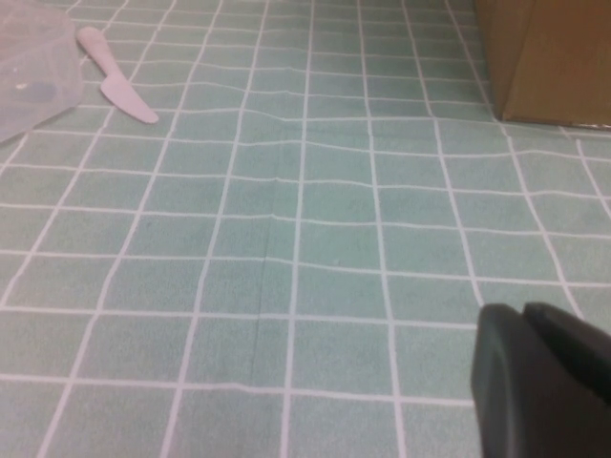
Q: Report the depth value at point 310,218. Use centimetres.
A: Roughly 34.0 cm.
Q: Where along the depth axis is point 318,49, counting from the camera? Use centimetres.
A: Roughly 52.2 cm.
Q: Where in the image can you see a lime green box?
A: I can't spot any lime green box.
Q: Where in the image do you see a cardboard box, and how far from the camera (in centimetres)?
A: 549,57, 39.4 cm
